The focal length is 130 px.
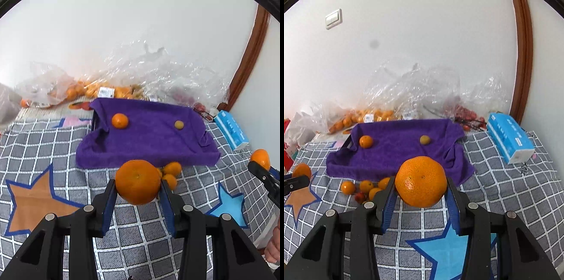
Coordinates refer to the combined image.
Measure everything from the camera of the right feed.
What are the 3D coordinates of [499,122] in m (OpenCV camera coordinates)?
(0.213, -0.052, 0.329)

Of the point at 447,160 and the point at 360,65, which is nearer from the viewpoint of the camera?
the point at 447,160

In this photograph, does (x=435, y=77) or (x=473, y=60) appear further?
(x=473, y=60)

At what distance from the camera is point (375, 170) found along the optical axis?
10.66 inches

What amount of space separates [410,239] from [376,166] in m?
0.198

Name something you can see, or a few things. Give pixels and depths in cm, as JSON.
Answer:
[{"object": "blue tissue pack", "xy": [509, 138], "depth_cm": 28.3}, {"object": "reddish fruit", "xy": [360, 197], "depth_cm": 23.4}, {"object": "small yellowish fruit", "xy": [424, 140], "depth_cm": 36.1}, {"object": "tray", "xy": [397, 159], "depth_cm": 33.5}]

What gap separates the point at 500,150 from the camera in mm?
320

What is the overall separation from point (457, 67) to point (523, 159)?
0.401 m

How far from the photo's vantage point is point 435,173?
0.098m

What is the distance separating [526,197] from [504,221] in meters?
0.242

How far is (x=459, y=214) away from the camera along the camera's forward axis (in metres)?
0.068

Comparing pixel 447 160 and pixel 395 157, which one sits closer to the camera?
pixel 447 160

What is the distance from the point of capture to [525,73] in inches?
15.58

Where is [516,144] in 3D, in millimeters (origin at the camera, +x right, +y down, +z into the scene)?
(222, 9, 265)

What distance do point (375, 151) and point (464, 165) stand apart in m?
0.246

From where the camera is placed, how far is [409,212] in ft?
0.741

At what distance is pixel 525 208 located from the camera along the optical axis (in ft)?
0.623

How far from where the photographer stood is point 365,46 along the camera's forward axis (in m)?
0.397
